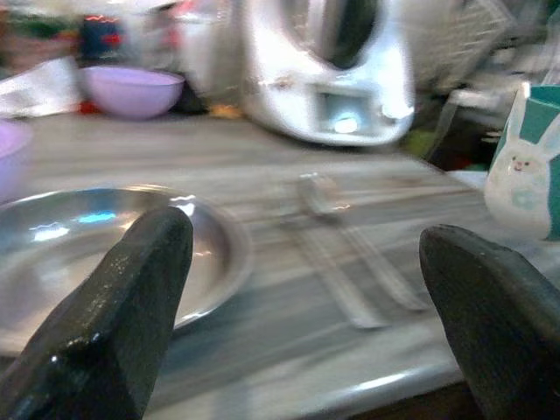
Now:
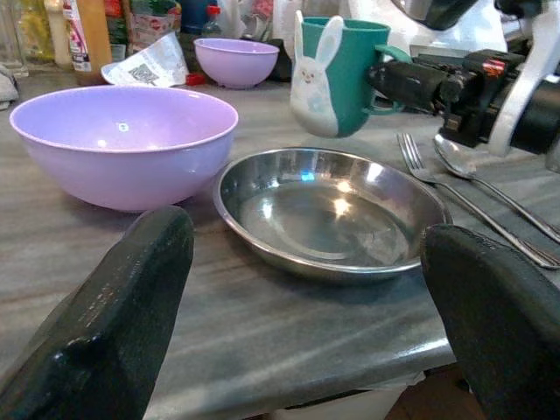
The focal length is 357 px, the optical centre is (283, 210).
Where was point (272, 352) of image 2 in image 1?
out of view
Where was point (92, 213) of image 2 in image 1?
out of view
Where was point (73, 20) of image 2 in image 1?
out of view
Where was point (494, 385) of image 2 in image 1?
on the gripper
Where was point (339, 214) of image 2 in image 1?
hidden
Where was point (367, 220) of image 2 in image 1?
hidden
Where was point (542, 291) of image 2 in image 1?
on the gripper
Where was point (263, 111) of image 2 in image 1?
[143, 143]
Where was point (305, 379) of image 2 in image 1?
out of view
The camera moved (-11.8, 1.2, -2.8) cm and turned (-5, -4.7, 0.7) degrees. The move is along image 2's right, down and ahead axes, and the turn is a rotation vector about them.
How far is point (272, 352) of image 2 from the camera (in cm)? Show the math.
Match in image 1: out of view, so can't triangulate
Estimated depth ≈ 17.0 cm
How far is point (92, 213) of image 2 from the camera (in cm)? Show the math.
Match in image 1: out of view, so can't triangulate
Estimated depth ≈ 24.6 cm
